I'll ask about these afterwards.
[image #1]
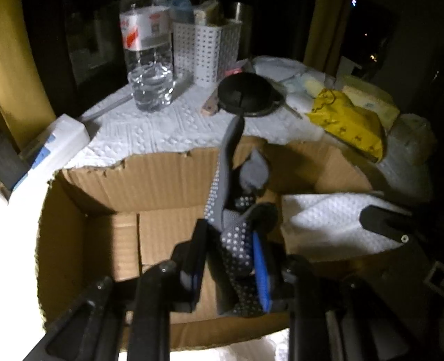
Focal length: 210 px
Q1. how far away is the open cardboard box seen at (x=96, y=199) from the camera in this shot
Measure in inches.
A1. approximately 6.6 inches

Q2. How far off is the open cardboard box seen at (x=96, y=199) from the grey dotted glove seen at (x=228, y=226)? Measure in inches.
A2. approximately 5.2 inches

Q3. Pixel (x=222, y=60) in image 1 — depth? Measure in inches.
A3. approximately 12.8 inches

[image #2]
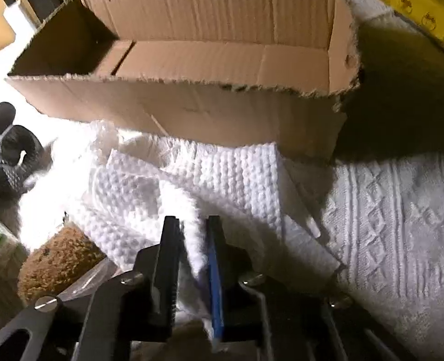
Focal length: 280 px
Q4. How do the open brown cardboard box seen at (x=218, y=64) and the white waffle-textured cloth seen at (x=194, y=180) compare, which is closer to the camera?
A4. the white waffle-textured cloth

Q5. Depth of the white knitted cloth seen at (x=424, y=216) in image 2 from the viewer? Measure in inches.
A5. approximately 5.6 inches

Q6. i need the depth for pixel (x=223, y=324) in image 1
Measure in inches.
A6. approximately 4.9 inches

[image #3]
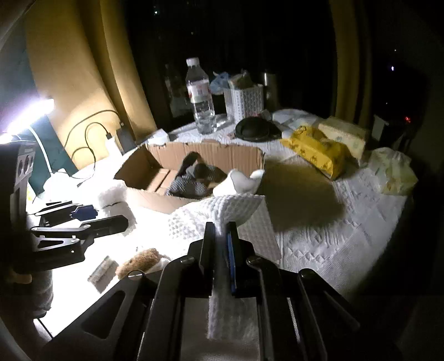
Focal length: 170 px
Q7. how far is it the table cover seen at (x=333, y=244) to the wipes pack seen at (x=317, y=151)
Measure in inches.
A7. approximately 7.0 inches

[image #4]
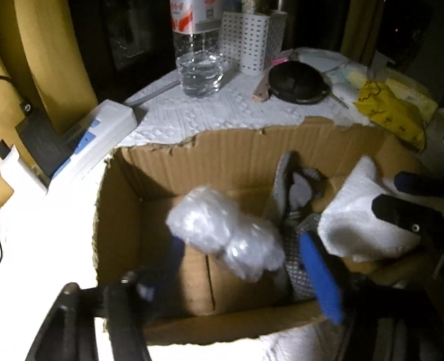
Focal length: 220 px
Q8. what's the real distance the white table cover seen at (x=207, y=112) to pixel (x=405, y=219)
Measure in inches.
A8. approximately 10.0 inches

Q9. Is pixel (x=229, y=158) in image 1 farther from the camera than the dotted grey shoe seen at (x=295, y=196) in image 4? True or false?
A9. false

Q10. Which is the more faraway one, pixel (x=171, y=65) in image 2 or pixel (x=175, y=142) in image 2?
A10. pixel (x=171, y=65) in image 2

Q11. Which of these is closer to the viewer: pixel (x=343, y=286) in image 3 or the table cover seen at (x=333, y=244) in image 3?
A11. pixel (x=343, y=286) in image 3

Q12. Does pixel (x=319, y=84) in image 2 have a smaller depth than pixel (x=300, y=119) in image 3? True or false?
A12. true

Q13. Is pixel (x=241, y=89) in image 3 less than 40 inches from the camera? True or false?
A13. true

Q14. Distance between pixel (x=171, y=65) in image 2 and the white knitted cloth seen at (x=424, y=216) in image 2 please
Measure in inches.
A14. approximately 9.0 inches

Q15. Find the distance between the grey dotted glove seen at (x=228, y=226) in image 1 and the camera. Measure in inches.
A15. approximately 4.1 inches

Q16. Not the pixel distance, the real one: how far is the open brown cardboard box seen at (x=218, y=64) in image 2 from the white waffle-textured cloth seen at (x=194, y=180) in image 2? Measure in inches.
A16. approximately 4.6 inches

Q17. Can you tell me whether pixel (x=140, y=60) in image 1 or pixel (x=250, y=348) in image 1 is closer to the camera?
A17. pixel (x=250, y=348) in image 1

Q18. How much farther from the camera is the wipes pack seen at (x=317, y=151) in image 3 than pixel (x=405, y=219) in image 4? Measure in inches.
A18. 7.7 inches

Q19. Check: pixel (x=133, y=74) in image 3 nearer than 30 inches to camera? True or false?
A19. true

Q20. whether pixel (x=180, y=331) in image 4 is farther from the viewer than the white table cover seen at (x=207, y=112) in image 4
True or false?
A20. false

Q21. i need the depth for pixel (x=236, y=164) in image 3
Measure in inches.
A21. approximately 12.2 inches

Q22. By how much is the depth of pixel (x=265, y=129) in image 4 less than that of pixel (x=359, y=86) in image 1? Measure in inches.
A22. 5.4 inches

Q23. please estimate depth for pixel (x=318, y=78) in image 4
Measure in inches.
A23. approximately 10.9 inches

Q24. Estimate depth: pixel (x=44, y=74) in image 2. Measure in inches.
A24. approximately 8.5 inches

